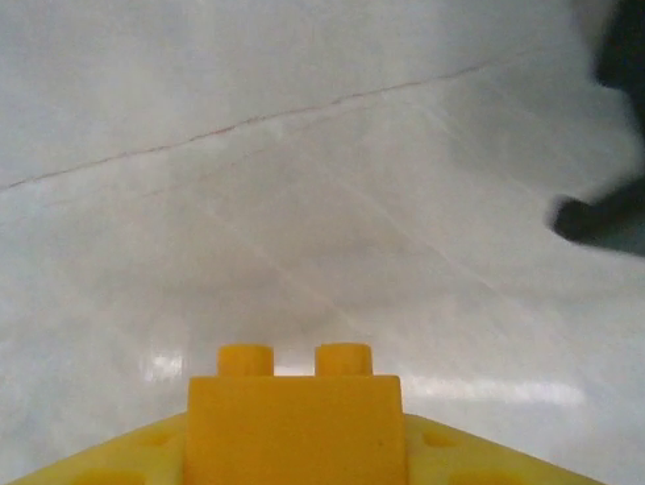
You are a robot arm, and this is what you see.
Ranking the small yellow lego at 294,451 and the surface at 232,187 by depth, the farther comes out as the surface at 232,187.
Seen from the camera, the surface at 71,301 lies at a depth of 11 centimetres.
The surface at 71,301 and the small yellow lego at 294,451 sit about 6 centimetres from each other.
By my estimate, the surface at 20,484 is 6 centimetres from the camera.
The surface at 541,273 and the surface at 273,45 differ in depth, and the closer of them is the surface at 273,45.
